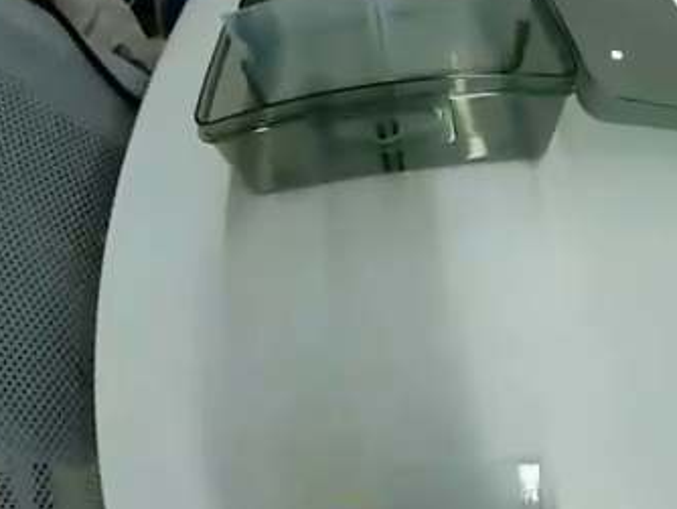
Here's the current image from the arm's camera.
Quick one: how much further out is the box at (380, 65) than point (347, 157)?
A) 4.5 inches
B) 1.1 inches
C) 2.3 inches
B

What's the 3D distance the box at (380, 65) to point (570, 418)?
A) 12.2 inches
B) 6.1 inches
B

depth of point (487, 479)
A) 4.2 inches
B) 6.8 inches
A

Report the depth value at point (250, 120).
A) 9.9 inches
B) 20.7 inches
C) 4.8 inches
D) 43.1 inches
C

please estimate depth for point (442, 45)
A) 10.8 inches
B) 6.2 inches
B

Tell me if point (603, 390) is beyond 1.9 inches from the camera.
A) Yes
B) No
A

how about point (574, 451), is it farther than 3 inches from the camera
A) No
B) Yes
B

